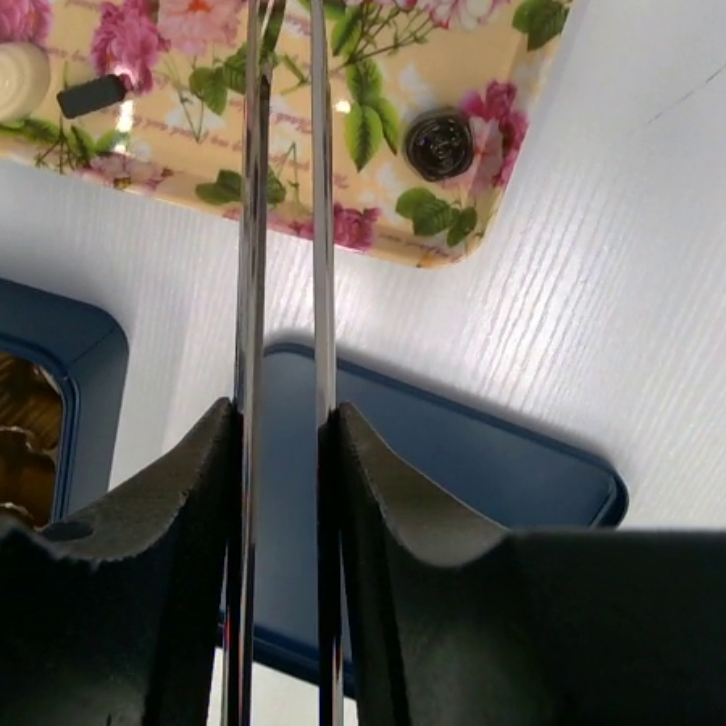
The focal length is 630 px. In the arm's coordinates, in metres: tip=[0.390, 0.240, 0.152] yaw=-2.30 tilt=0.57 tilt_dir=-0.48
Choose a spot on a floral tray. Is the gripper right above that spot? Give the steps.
Floral tray: pixel (434, 31)
Spot straight below the gripper: (337, 285)
Offset right in the picture ≈ 0.034 m
Offset up in the picture ≈ 0.099 m
Picture right, in the arm's axes = (cos(yaw), sin(yaw)) = (cos(-2.30), sin(-2.30)) = (-0.666, -0.746)
Picture up, in the arm's axes = (-sin(yaw), cos(yaw)) = (0.746, -0.666)
Move = offset right × picture right + offset up × picture up = 0.034 × (-0.666, -0.746) + 0.099 × (0.746, -0.666) = (0.051, -0.091) m
Goal = tip + move = (0.390, 0.240) + (0.051, -0.091) = (0.441, 0.149) m
Length of the move = √(0.051² + (-0.091)²) = 0.104 m
Lined up (within 0.02 m)? 0.104 ≥ 0.02, so no
